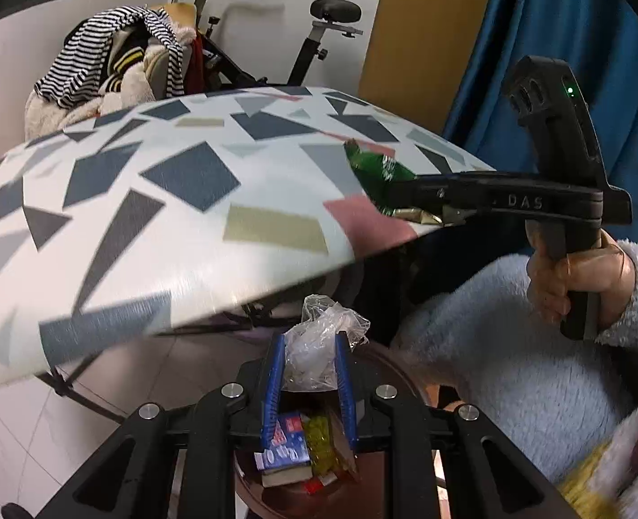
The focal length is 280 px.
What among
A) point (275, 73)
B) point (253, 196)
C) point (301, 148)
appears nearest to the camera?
point (253, 196)

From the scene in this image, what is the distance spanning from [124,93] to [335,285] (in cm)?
75.6

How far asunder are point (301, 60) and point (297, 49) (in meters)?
0.29

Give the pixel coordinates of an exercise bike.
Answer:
(327, 27)

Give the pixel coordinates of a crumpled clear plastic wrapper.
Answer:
(314, 351)

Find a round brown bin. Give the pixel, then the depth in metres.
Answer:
(274, 503), 0.306 metres

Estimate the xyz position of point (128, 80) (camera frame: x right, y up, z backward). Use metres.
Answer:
(-0.503, 0.490, -0.490)

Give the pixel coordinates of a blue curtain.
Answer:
(579, 36)

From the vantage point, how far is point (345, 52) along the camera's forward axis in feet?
3.47

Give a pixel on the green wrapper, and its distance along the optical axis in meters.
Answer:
(377, 171), 0.179 meters

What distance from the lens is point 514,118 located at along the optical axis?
1.290 ft

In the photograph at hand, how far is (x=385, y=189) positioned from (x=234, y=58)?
1.48 m

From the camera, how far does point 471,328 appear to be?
0.34 metres

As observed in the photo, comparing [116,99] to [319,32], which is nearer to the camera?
[116,99]

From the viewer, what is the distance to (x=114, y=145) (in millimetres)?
308

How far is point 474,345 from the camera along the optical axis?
31.5cm

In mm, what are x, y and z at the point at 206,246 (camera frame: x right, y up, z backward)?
(-88, 11, -205)

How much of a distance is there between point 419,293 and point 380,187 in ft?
2.20

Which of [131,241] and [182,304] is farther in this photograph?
[131,241]

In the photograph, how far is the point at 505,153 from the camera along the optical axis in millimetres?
450

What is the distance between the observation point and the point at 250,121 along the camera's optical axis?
0.41m

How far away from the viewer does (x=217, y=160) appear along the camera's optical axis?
300 millimetres
